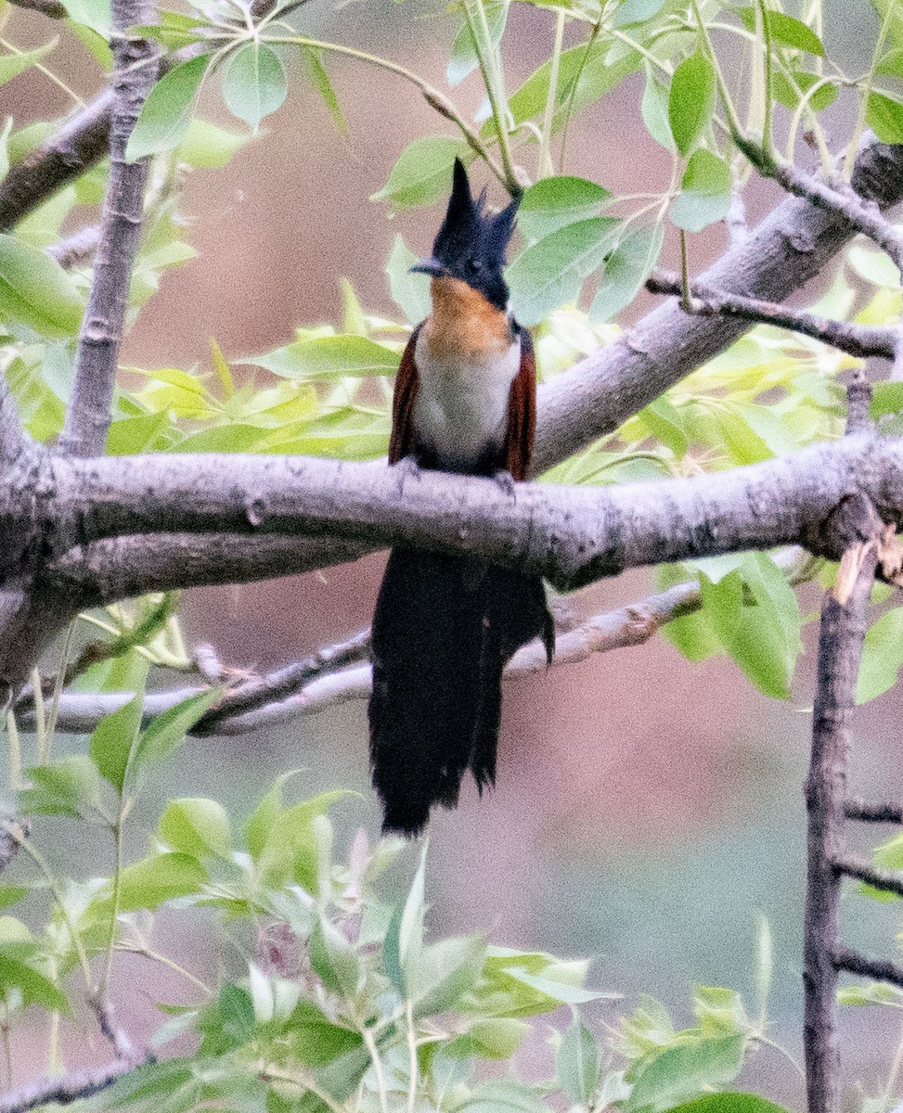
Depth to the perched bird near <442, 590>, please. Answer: 4.0 feet
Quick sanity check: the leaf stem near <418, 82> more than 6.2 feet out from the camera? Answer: no
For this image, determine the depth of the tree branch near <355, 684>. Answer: 4.1 feet
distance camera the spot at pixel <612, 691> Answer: 5.1 feet
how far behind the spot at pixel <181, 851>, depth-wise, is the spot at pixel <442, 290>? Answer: 0.9 feet
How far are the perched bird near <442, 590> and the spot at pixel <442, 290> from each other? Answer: 0.6 feet
